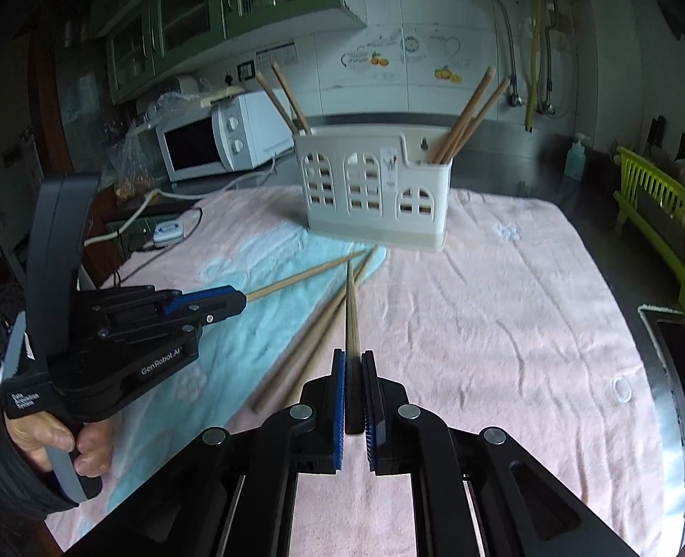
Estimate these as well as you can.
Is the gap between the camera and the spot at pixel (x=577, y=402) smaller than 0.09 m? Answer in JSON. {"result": false}
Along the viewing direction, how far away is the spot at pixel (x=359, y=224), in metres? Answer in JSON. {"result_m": 0.350}
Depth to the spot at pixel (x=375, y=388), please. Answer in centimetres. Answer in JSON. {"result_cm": 9.1}
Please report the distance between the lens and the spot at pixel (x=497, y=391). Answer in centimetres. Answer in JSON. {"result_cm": 17.8}
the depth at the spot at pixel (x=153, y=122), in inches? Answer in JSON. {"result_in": 28.6}
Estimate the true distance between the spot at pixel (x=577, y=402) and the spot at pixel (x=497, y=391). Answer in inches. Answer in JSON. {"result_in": 3.1}
